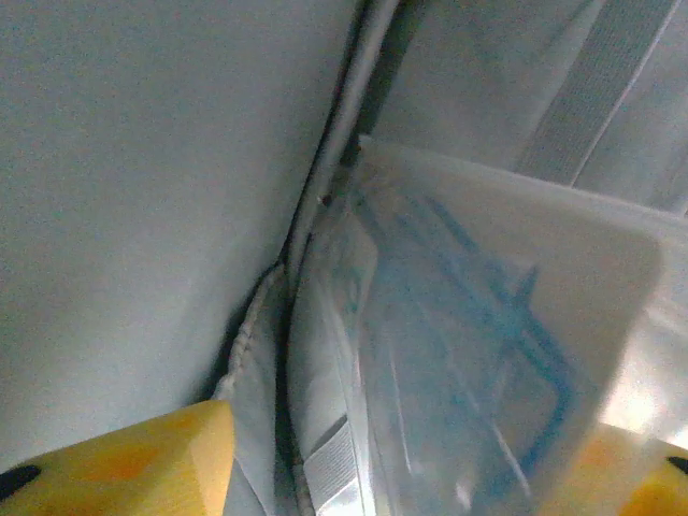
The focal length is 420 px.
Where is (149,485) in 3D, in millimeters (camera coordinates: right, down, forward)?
(-28, 32, 59)

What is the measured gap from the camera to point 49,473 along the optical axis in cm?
6.3

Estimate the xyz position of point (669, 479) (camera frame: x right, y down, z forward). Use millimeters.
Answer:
(45, 31, 58)

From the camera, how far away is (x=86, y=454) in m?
0.069

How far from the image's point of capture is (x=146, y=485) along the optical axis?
59 mm

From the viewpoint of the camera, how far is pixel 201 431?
3.03 inches

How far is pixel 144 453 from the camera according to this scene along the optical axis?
0.070 meters

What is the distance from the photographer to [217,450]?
0.085 metres

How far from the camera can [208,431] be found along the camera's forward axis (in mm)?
79

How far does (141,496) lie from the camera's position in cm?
5.7

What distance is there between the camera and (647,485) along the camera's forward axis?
59mm
